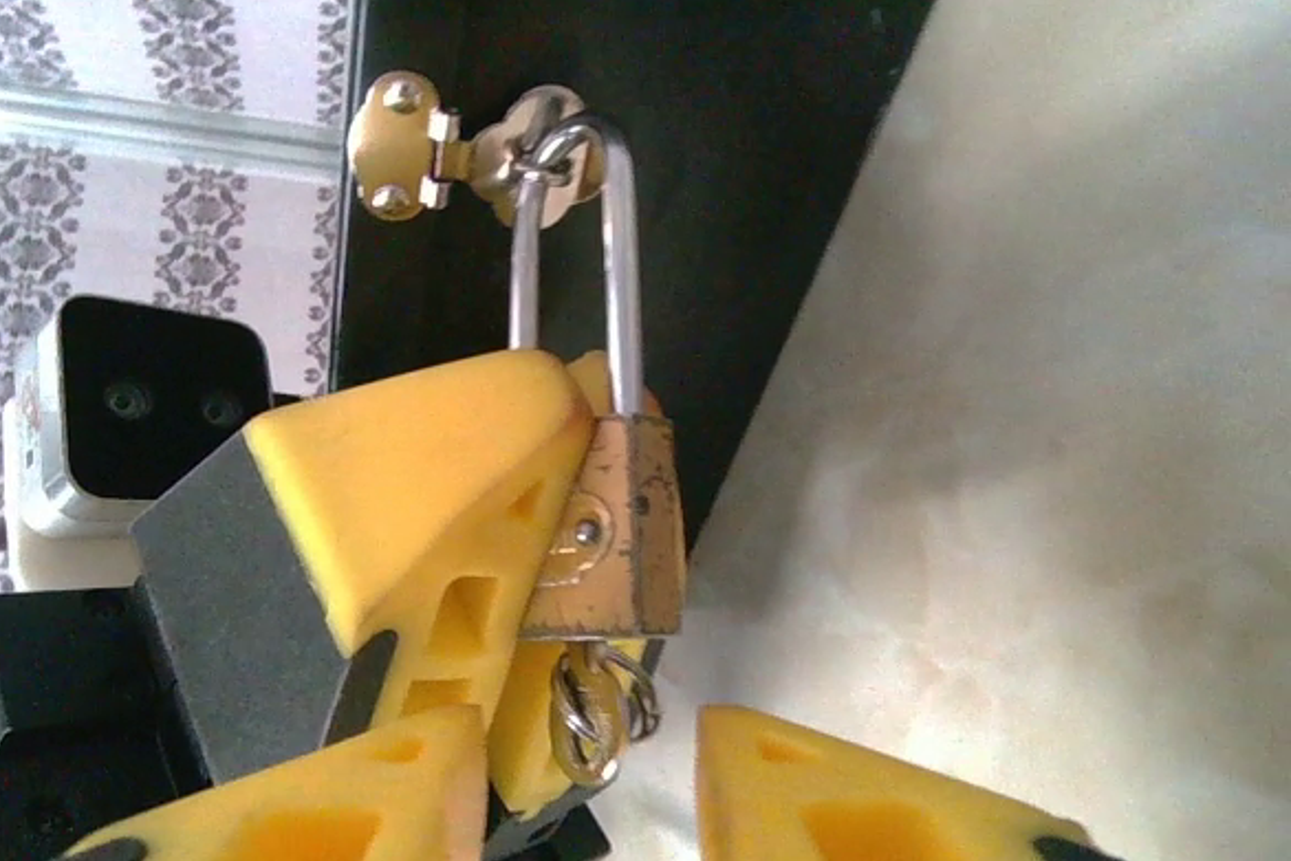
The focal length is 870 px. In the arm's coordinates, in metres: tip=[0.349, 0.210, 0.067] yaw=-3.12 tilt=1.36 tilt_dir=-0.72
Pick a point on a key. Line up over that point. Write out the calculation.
Key: at (593, 703)
Where the gripper would land: (1020, 732)
Gap right in the image ≈ -0.020 m
Gap up in the image ≈ 0.003 m
Image right, in the arm's axes = (cos(yaw), sin(yaw)) = (cos(-3.12), sin(-3.12)) = (-1.000, -0.022)
Image up, in the arm's axes = (-sin(yaw), cos(yaw)) = (0.022, -1.000)
Move = gap right × image right + gap up × image up = -0.020 × (-1.000, -0.022) + 0.003 × (0.022, -1.000) = (0.020, -0.003) m
Goal = tip + move = (0.349, 0.210) + (0.020, -0.003) = (0.369, 0.207) m
Length of the move = √(0.020² + (-0.003)²) = 0.02022 m
Lined up to begin with (within 0.02 m)? 0.02022 ≥ 0.02, so no
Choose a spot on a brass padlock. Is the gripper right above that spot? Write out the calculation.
Brass padlock: at (626, 520)
Where the gripper would land: (1020, 732)
Gap right in the image ≈ 0.004 m
Gap up in the image ≈ 0.024 m
Image right, in the arm's axes = (cos(yaw), sin(yaw)) = (cos(-3.12), sin(-3.12)) = (-1.000, -0.022)
Image up, in the arm's axes = (-sin(yaw), cos(yaw)) = (0.022, -1.000)
Move = gap right × image right + gap up × image up = 0.004 × (-1.000, -0.022) + 0.024 × (0.022, -1.000) = (-0.003, -0.024) m
Goal = tip + move = (0.349, 0.210) + (-0.003, -0.024) = (0.346, 0.186) m
Length of the move = √((-0.003)² + (-0.024)²) = 0.024 m
Lined up (within 0.02 m)? 0.024 ≥ 0.02, so no
